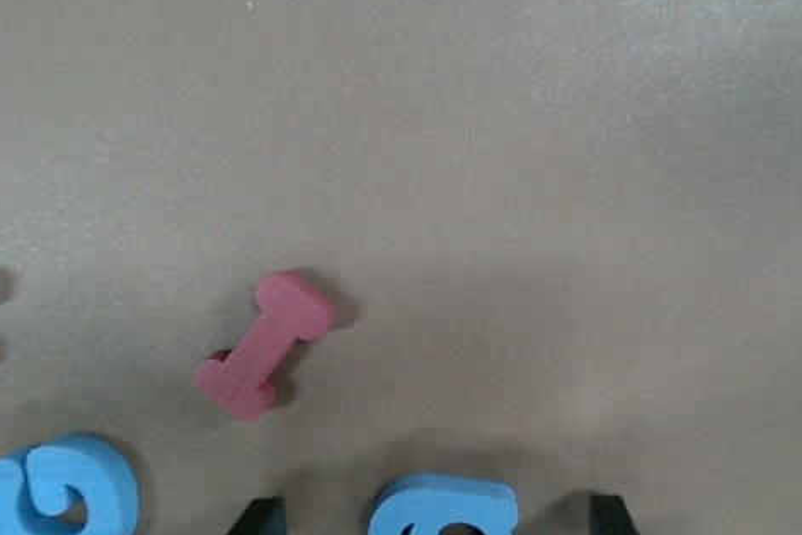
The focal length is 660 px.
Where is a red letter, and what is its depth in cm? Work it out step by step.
Location: (268, 348)
Opposite edges: (218, 405), (311, 285)
Apparent span = √((311 - 218)² + (405 - 285)²) = 152 px
Actual span ≈ 3.4 cm
Distance = focal length · actual span / apparent span = 660 · 3.4 / 152 = 14.8 cm
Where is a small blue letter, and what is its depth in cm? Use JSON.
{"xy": [443, 529], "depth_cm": 15.5}
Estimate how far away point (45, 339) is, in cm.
15.0
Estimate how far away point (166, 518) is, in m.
0.156
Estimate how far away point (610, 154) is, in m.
0.144
